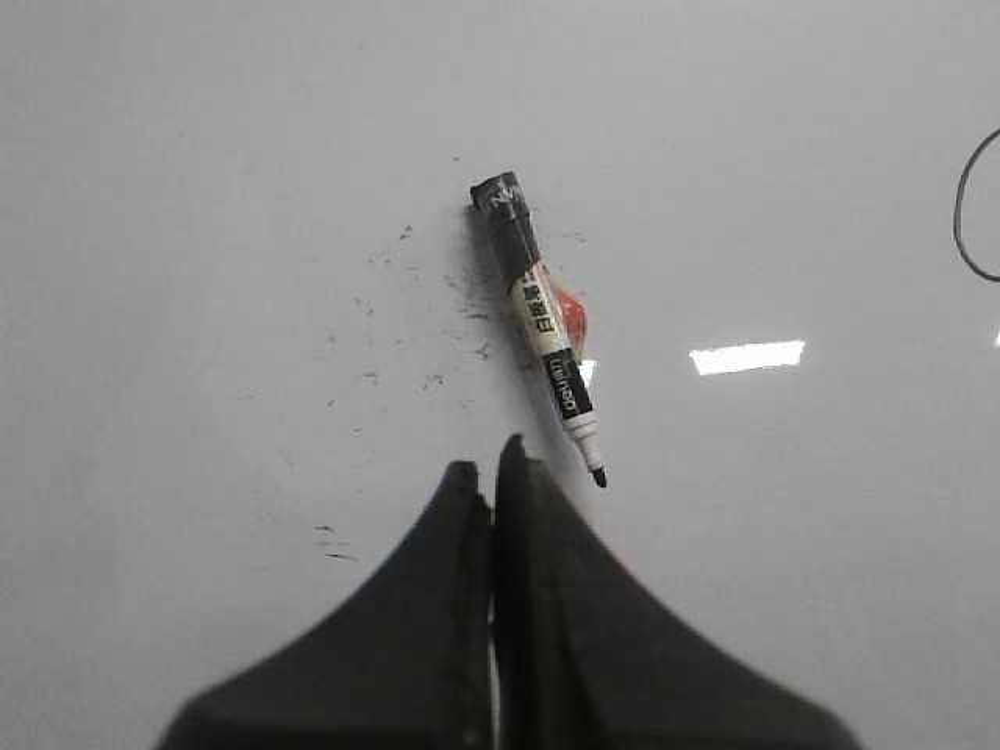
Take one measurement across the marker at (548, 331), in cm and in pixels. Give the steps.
Physical size ≈ 13.8 cm
Opposite edges: (490, 178), (606, 482)
Size in pixels = √((606 - 490)² + (482 - 178)²) = 325 px
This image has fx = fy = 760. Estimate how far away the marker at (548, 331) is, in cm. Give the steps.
Distance from the camera = focal length · physical size / size in pixels = 760 · 13.8 / 325 = 32.3 cm
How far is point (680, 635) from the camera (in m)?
0.073
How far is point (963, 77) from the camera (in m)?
0.359
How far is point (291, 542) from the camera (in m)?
0.335
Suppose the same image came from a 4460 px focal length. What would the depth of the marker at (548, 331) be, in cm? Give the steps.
Distance from the camera = focal length · physical size / size in pixels = 4460 · 13.8 / 325 = 189.4 cm
